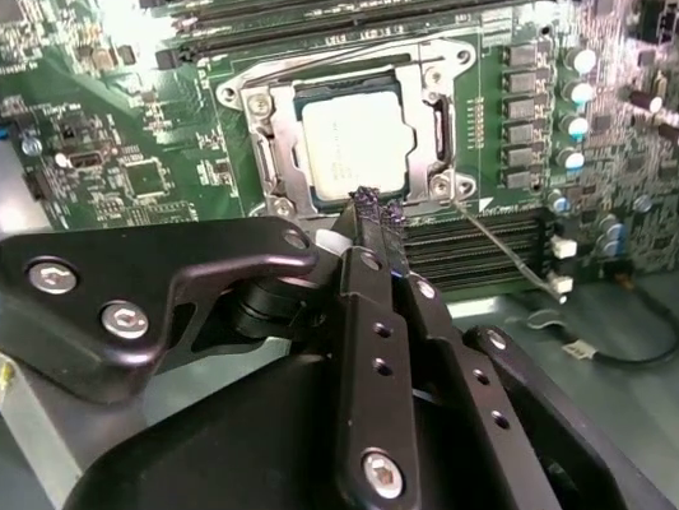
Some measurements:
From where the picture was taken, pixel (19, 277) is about 6.8 centimeters away.
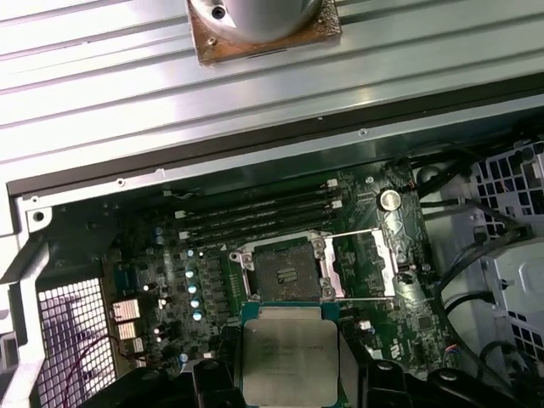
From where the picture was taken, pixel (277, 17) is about 32.4 centimeters away.
